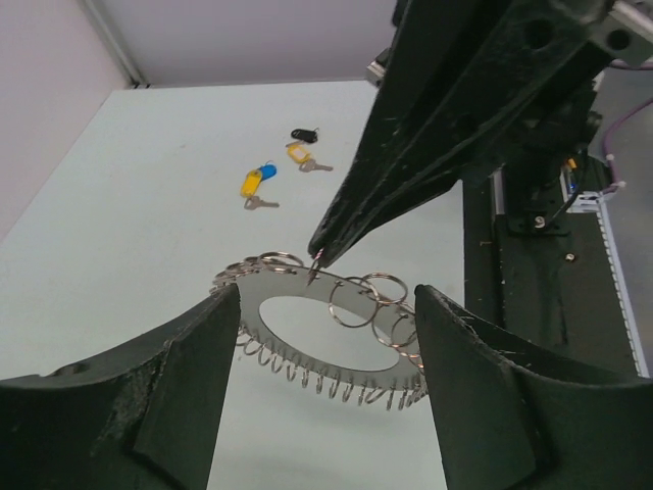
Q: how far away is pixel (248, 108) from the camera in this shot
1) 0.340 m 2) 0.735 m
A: 2
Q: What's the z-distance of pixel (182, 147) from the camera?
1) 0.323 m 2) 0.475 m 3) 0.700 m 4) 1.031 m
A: 3
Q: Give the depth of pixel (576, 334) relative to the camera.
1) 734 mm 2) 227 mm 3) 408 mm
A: 3
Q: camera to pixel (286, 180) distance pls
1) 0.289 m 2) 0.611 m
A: 2
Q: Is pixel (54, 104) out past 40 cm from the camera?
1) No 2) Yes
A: 2
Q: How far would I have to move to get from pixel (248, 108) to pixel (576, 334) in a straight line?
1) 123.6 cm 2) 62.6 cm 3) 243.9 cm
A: 2
